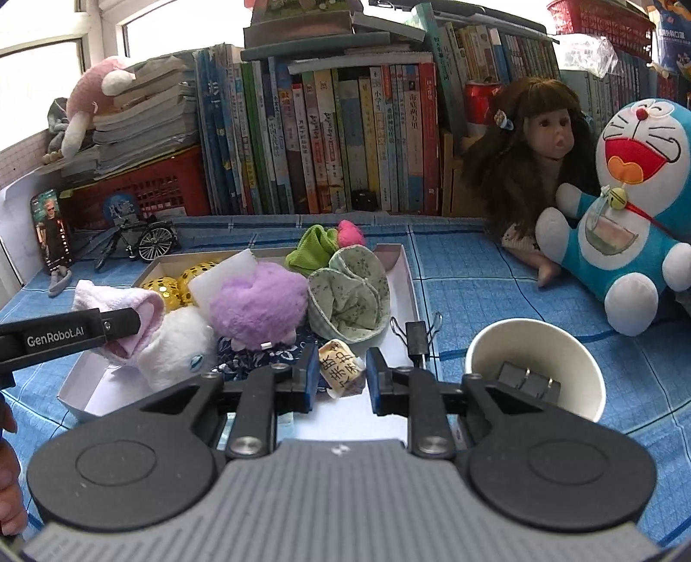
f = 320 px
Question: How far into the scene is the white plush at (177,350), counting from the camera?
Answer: The white plush at (177,350) is at a depth of 22.5cm.

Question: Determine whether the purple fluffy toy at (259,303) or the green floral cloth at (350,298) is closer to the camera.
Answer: Depth-wise, of the purple fluffy toy at (259,303) and the green floral cloth at (350,298), the nearer is the purple fluffy toy.

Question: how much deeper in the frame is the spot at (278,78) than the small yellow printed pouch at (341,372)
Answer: How much farther the spot at (278,78) is than the small yellow printed pouch at (341,372) from the camera: 26.6cm.

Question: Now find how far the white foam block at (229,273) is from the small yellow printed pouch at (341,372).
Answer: The vector from the small yellow printed pouch at (341,372) to the white foam block at (229,273) has a length of 16.4cm.

